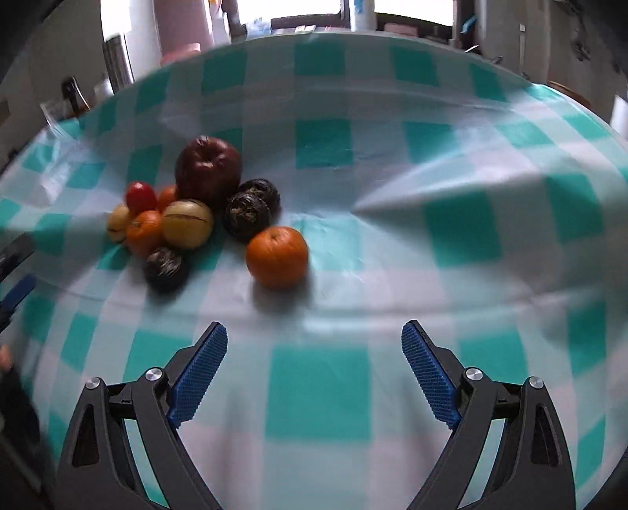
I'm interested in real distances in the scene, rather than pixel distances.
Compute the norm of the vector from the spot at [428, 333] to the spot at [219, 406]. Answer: Just about 13.1 centimetres.
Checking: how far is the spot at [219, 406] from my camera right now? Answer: I'd say 11.1 centimetres.
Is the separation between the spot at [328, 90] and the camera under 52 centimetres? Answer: Yep
